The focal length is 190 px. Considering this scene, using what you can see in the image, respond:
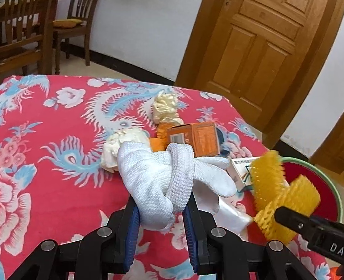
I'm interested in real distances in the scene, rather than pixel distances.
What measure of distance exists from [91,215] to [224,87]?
162.2cm

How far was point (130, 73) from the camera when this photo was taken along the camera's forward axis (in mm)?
1681

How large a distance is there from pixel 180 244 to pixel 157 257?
0.098 ft

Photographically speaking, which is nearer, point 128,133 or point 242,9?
point 128,133

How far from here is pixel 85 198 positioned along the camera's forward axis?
0.184 m

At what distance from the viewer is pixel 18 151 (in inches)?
7.56

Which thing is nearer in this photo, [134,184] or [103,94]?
[134,184]

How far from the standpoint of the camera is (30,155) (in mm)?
196

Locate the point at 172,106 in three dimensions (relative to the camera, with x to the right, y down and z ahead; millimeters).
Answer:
(1, -54, 300)

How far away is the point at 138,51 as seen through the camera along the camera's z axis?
1.542m

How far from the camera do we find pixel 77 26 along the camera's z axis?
52.31 inches

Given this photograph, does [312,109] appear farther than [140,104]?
Yes

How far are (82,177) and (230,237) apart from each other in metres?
0.185

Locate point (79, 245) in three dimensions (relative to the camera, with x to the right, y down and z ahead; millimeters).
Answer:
(-37, 42, 61)

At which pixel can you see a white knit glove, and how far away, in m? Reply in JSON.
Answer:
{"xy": [158, 178], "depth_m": 0.110}

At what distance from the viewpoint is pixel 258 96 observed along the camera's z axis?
1507 millimetres

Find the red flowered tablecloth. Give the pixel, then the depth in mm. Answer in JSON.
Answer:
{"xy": [13, 151], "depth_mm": 190}

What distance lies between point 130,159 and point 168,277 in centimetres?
12.4

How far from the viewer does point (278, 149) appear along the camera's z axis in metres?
1.427
